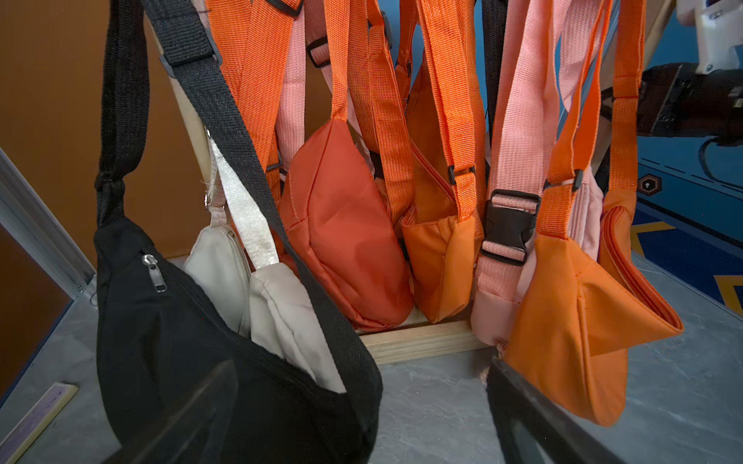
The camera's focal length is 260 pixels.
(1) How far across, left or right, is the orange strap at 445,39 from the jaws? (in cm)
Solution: 5.6 cm right, more or less.
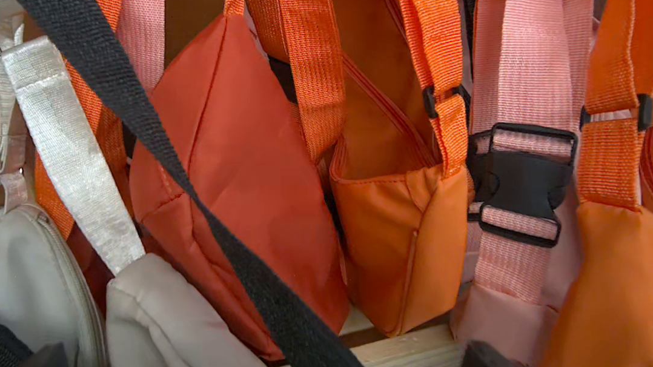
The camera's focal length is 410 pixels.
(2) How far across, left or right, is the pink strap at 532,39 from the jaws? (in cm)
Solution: 14.0 cm right, more or less.
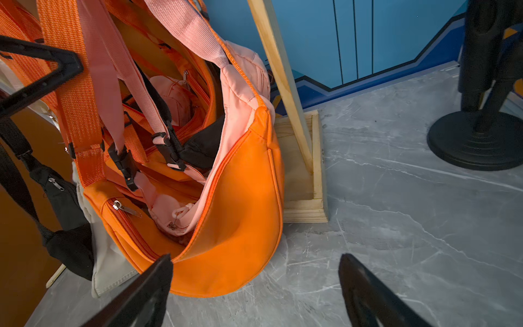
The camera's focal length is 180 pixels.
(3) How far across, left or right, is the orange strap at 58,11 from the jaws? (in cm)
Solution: 16.4 cm left, more or less.
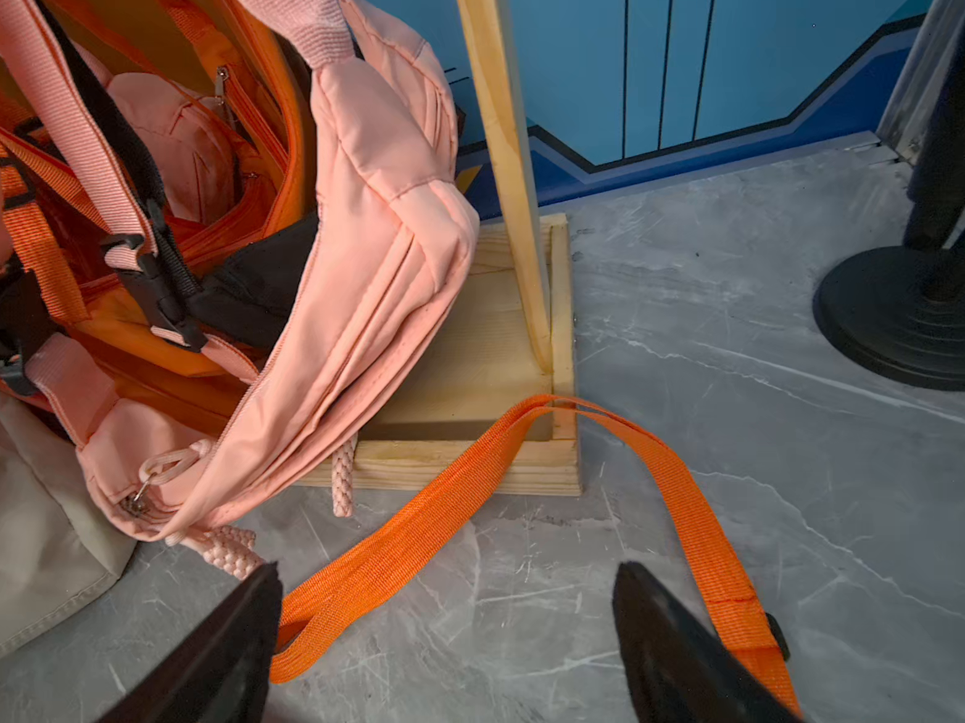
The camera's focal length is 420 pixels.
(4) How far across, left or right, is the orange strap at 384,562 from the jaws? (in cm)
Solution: 4.4 cm left, more or less.
